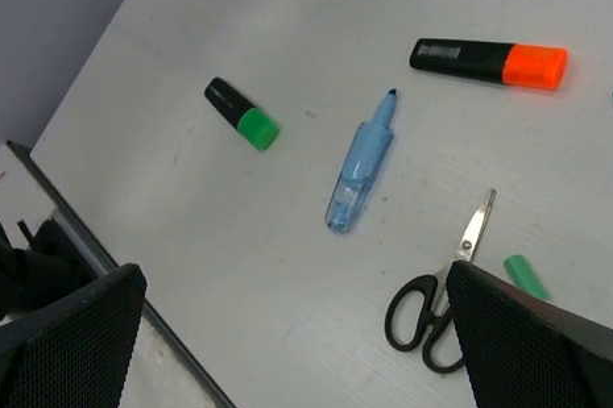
Prompt: Does the green cap near (x=256, y=127) appear on the right-hand side relative to the gripper?
Response: nope

Prompt: Would the gripper have to move left or right to meet the blue marker?
Response: right

Prompt: Which way, and how far, should the hand shift sideways to be centered on the scissors? Answer in centimetres. Leave out the unit. Count right as positive.
Response: 8.2

Prompt: Sideways move to line up with the orange-capped highlighter, please. Answer in centimetres. Leave out the unit. Count right as positive.
Response: 13.4

Prompt: How far must I push the gripper forward so the fingertips line up with the green cap near (x=256, y=127)? Answer in centimetres. Leave out the unit.
Response: 24.5

Prompt: Estimate how much forward motion is left before the fingertips come level with the scissors. Answer in centimetres. Leave out the unit.
Response: 8.6

